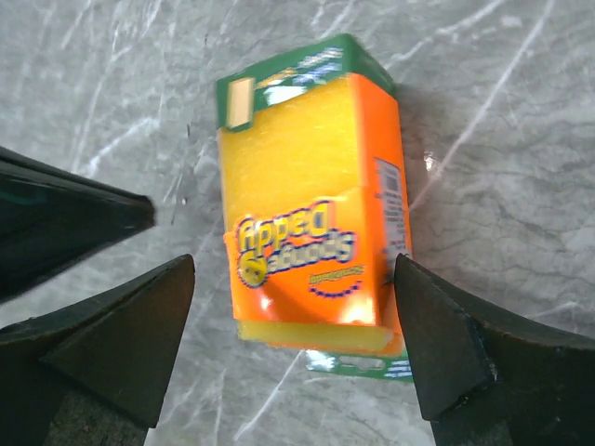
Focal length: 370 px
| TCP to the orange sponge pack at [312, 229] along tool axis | 10 mm |
